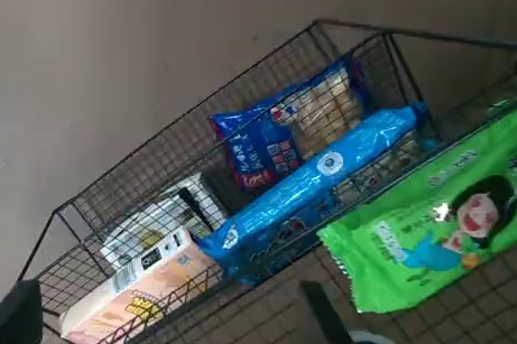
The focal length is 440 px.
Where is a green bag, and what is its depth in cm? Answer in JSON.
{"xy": [482, 195], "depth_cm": 18.4}
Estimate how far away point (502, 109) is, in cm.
19.0
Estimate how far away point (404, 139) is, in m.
0.36
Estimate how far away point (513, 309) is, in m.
0.52
